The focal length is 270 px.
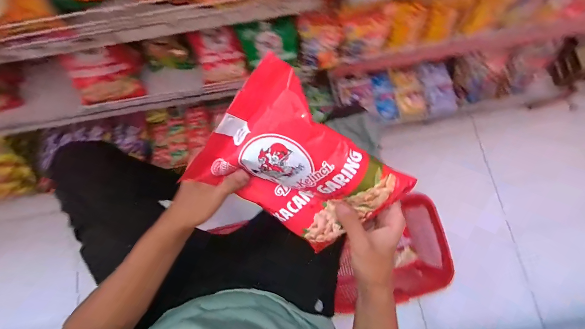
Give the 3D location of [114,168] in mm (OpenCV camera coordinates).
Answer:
(-330, 7, 493)

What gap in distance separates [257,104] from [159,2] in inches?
11.18

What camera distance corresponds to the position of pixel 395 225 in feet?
1.008

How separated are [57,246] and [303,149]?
175.9cm

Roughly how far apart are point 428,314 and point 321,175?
3.612 ft

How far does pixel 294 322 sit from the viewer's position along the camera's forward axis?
397 mm

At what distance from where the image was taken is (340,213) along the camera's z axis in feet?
0.984

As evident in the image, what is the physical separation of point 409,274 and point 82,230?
910 mm

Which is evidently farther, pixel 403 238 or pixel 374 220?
pixel 403 238

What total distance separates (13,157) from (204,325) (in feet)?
3.003

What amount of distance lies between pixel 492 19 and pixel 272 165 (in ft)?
2.367

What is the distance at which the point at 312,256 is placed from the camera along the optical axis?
1.664 feet

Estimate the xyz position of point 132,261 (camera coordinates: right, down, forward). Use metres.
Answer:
(-0.202, 0.123, 0.336)

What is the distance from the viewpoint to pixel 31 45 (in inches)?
16.71

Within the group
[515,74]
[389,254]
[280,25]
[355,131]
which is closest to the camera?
[389,254]

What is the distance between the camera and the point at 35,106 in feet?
2.329

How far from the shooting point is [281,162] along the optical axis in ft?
0.835

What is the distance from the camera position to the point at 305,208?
30.3 centimetres

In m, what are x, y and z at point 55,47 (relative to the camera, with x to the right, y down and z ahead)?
(-0.386, -0.190, 0.433)

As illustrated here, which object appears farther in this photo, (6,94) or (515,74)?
(515,74)

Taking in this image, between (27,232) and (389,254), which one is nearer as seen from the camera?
(389,254)

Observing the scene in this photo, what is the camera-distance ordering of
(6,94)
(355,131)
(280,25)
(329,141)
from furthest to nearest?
(6,94), (280,25), (355,131), (329,141)

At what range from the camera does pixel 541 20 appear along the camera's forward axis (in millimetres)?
683
